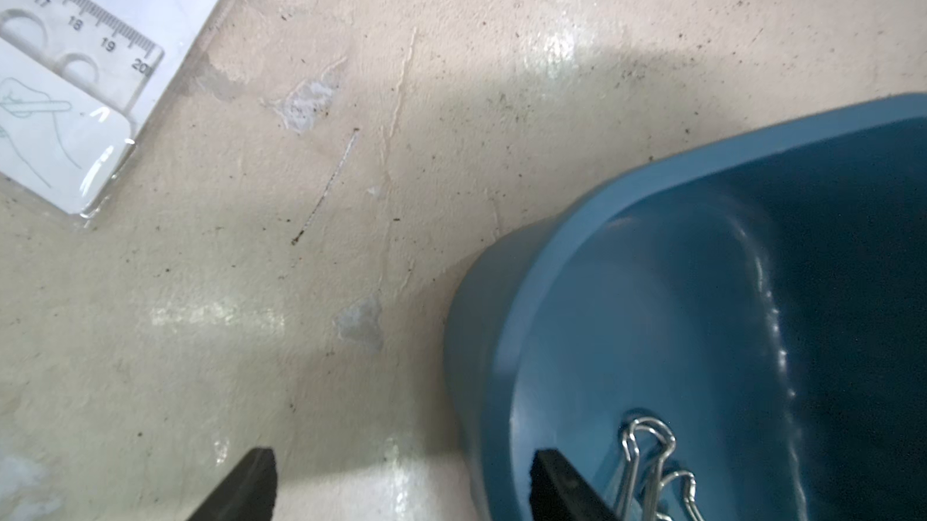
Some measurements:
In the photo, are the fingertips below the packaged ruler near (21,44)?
Yes.
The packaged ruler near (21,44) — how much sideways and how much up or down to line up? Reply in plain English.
Centering the claw on the packaged ruler near (21,44) means moving it 10.3 cm left and 8.6 cm up.
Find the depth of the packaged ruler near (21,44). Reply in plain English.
The packaged ruler near (21,44) lies at roughly 10.3 cm from the camera.
